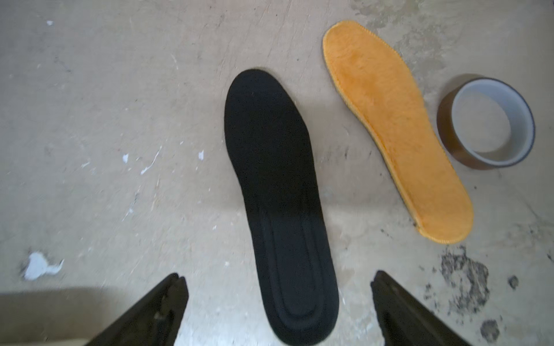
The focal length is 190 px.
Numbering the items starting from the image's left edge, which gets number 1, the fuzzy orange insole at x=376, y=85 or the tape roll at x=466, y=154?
the fuzzy orange insole
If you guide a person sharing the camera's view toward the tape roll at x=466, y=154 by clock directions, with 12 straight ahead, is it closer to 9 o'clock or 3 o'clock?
3 o'clock
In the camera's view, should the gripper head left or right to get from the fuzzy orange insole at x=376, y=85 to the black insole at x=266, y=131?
left
